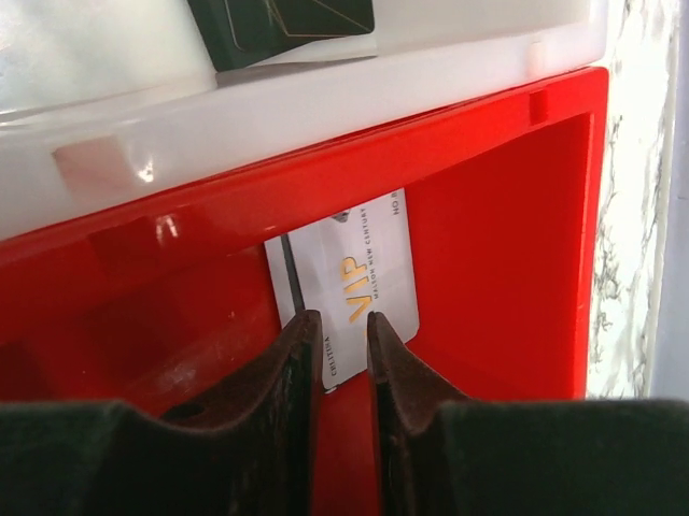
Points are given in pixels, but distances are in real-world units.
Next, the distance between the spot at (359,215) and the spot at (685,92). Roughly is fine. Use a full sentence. The actual distance between the spot at (359,215) and the spot at (685,92) is close to 346 millimeters.
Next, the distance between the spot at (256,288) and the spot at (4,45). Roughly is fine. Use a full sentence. The actual distance between the spot at (256,288) and the spot at (4,45) is close to 91 millimeters.
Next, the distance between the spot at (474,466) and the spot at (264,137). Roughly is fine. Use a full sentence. The actual distance between the spot at (474,466) and the spot at (264,137) is close to 53 millimeters.
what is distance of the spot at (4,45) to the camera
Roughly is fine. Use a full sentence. The spot at (4,45) lies at roughly 106 millimeters from the camera.
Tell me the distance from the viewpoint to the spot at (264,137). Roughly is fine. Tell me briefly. The depth of the spot at (264,137) is 68 millimeters.
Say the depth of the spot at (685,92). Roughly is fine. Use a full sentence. The spot at (685,92) lies at roughly 361 millimeters from the camera.
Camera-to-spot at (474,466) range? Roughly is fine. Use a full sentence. From the lens, the spot at (474,466) is about 30 millimeters away.
